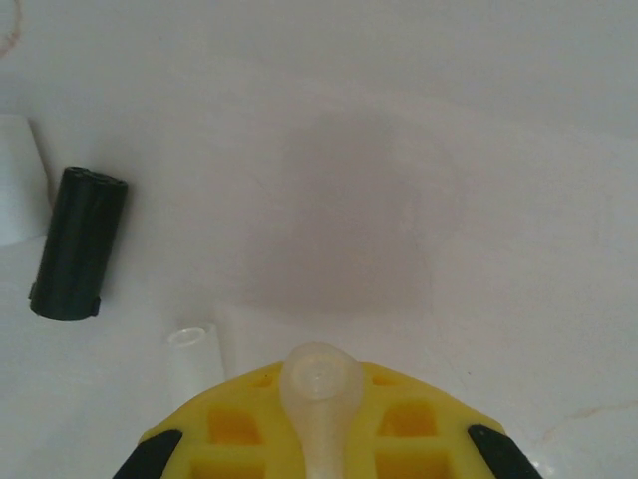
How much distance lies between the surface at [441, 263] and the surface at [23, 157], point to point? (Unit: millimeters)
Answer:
111
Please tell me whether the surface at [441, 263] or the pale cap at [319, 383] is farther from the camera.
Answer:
surface at [441, 263]
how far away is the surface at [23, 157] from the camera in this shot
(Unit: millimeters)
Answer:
97
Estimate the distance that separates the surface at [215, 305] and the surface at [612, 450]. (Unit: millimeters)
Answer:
125
